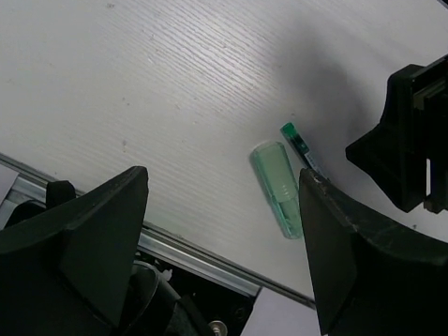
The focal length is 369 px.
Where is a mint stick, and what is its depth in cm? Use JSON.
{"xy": [278, 187], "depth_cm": 30.4}
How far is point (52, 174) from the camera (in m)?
0.27
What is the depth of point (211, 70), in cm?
29.8
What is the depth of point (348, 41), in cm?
32.8
